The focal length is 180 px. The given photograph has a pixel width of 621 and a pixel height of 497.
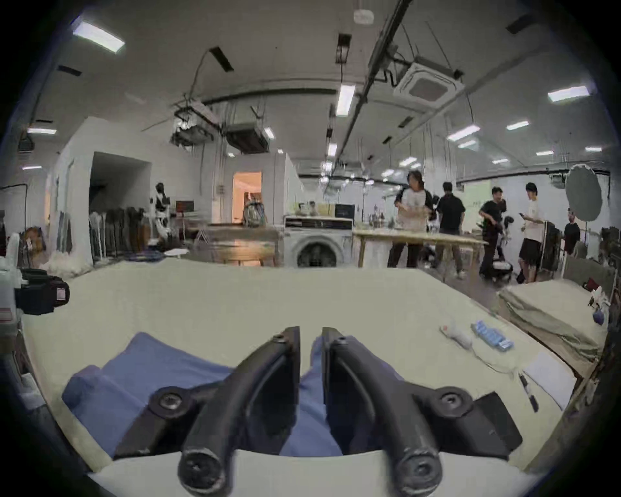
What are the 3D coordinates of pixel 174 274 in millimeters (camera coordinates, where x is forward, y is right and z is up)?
(782, -708, -137)

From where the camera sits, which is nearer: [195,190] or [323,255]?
[323,255]

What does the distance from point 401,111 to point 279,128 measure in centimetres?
544.3

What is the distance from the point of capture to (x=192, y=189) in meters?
5.293

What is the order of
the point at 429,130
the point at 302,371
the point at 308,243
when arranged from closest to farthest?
the point at 302,371
the point at 308,243
the point at 429,130

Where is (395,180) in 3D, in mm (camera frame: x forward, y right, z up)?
(7937, 4142, 3312)

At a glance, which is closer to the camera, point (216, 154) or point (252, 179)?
point (216, 154)

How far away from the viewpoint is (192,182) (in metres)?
5.263

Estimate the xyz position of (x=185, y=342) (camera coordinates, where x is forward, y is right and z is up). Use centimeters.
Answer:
(36.4, -32.5, -24.2)

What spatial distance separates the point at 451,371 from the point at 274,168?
684.6cm

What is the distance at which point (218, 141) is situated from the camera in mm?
5237

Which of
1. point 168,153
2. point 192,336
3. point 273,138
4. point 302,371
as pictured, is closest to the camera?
point 302,371

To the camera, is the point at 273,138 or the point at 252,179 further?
the point at 273,138

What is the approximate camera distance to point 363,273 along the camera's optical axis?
0.994 m

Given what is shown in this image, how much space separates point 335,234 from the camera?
1550 millimetres

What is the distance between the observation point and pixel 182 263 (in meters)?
0.982

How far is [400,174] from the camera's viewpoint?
25.736 feet

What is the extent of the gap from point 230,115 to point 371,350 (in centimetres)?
743.7

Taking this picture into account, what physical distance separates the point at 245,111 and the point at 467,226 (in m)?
8.752

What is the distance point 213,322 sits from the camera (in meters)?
0.475

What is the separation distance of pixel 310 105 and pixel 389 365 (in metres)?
7.818

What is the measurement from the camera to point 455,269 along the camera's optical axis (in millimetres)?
3073

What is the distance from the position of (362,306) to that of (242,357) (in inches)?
17.23
